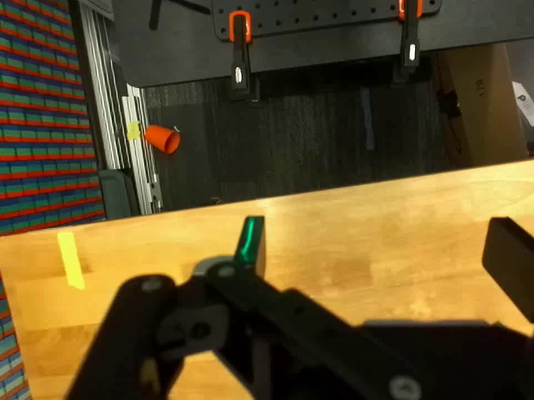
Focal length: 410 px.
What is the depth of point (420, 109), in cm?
129.5
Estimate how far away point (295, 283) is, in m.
0.58
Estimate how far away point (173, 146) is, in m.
1.31
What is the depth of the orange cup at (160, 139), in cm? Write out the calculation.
True size ≈ 10.9 cm
Opposite edges: (143, 136), (179, 143)
Size in pixels = √((179 - 143)² + (143 - 136)²) = 37 px
Depth = focal length · true size / size in pixels = 410 · 10.9 / 37 = 120.8 cm
